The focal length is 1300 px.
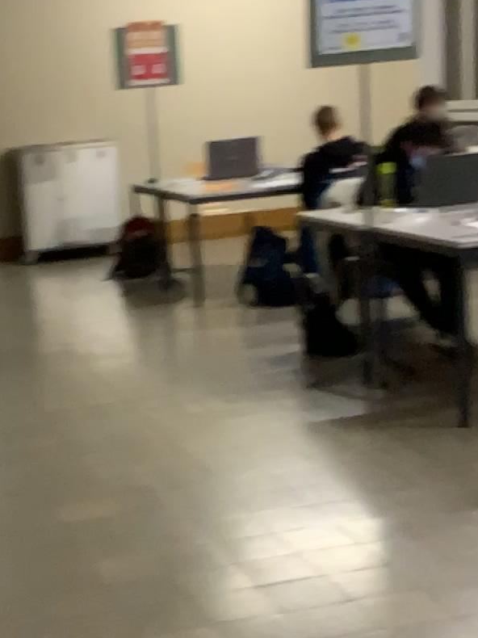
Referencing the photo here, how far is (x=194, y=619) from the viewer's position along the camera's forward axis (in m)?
3.43

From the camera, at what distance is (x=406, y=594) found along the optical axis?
3518mm

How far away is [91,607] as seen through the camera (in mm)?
3548

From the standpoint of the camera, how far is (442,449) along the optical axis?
4.82 m
